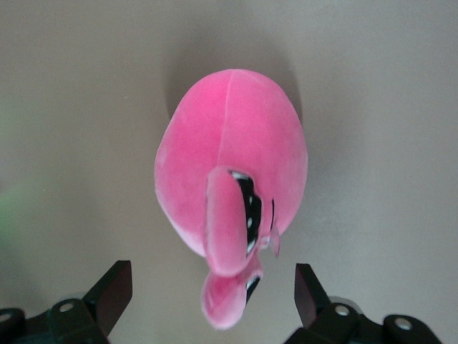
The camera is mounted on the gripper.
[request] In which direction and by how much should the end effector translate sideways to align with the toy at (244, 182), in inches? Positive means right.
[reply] 0.7
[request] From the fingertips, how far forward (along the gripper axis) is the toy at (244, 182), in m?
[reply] 0.016
